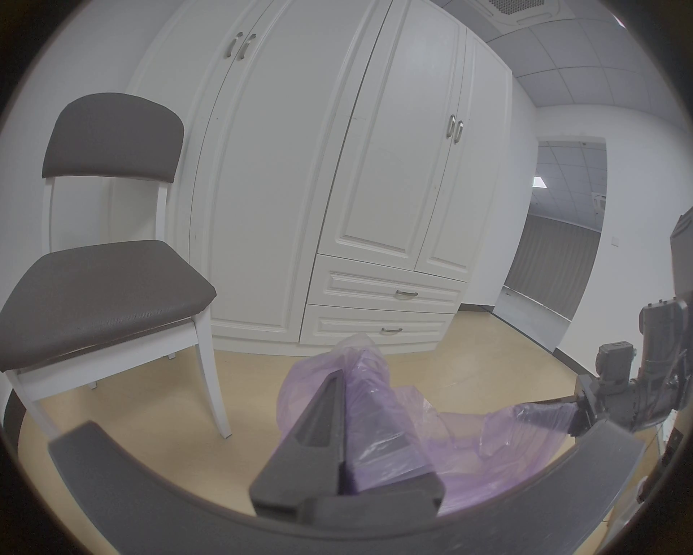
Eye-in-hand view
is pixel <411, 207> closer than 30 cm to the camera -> No
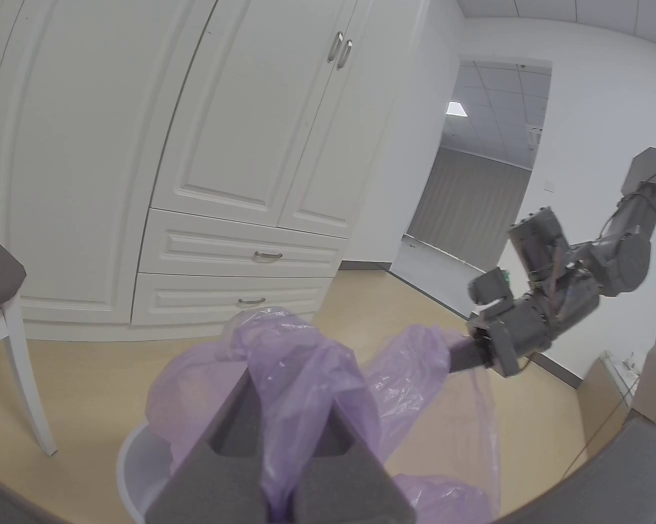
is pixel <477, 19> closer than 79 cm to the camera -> No
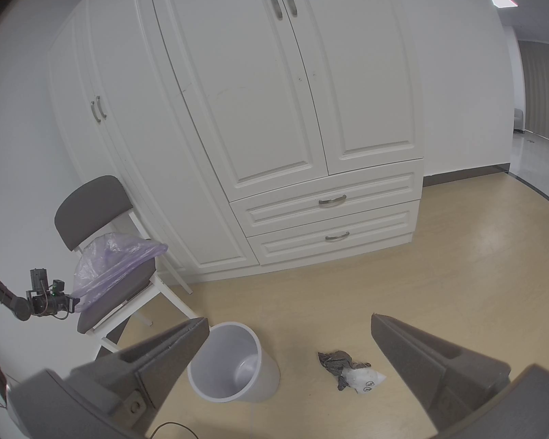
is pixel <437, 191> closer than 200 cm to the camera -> Yes
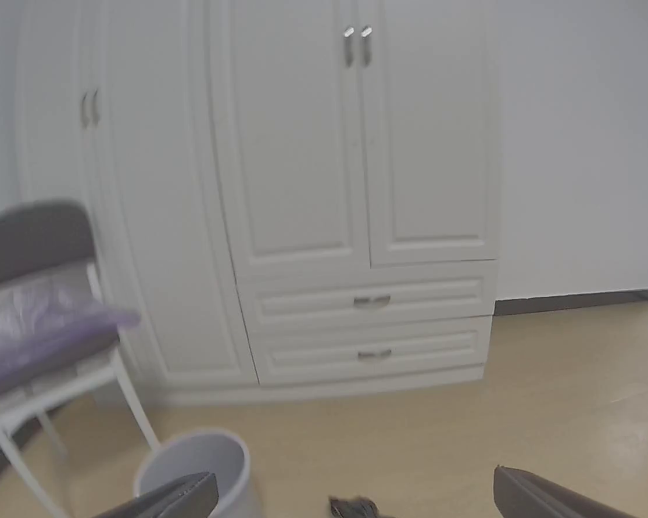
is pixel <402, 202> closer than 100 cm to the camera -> Yes
